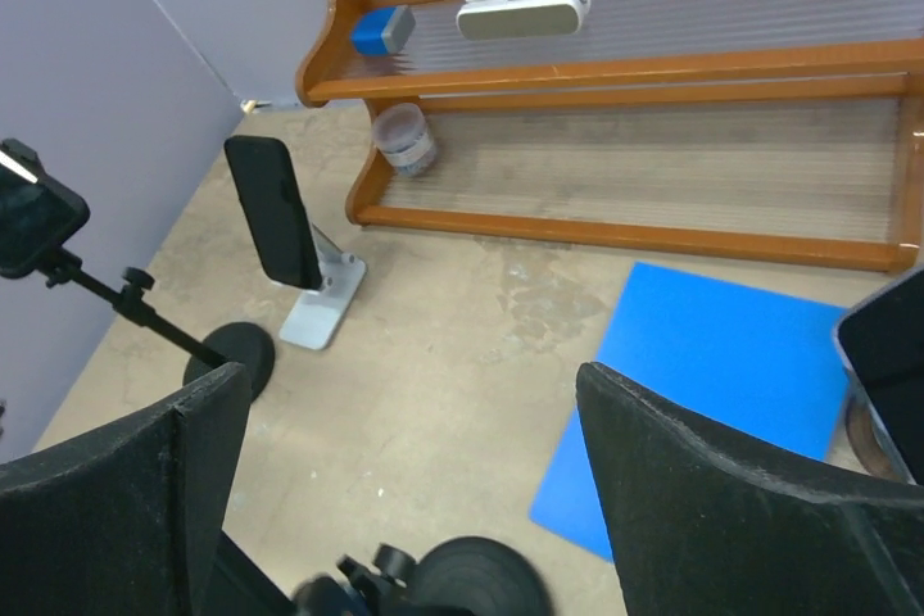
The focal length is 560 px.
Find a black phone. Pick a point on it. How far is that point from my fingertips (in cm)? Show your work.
Where the fingertips would meet: pixel (412, 374), depth ≈ 15.0 cm
Black phone: pixel (258, 157), depth ≈ 48.4 cm
Ahead = object depth − fingertip depth = 48.4 − 15.0 = 33.4 cm
Right of the fingertips ≈ -13.8 cm
Down from the fingertips ≈ -15.5 cm
Distance = √(ahead² + right² + down²) = √(33.4² + (-13.8)² + (-15.5)²) = 39.3 cm
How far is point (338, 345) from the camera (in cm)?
56.7
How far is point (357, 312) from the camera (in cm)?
57.9
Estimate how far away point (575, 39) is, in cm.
43.7
